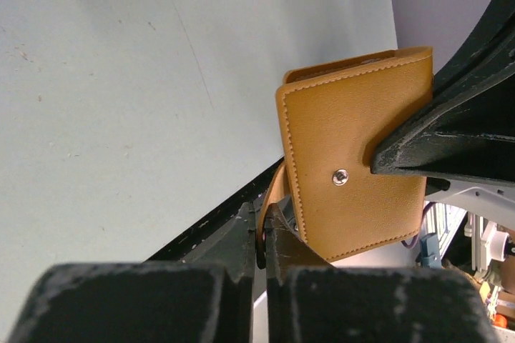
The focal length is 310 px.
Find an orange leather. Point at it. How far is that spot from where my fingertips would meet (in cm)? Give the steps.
Where the fingertips would meet: at (262, 211), depth ≈ 14.9 cm
Orange leather: at (347, 99), depth ≈ 13.9 cm
Forward = object depth - fingertip depth = 13.9 - 14.9 = -1.0 cm
Right of the fingertips ≈ 3.8 cm
Down from the fingertips ≈ -5.2 cm
Distance = √(forward² + right² + down²) = √((-1.0)² + 3.8² + (-5.2)²) = 6.5 cm
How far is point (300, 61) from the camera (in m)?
0.400
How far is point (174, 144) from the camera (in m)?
0.292
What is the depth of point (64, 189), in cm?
23.4
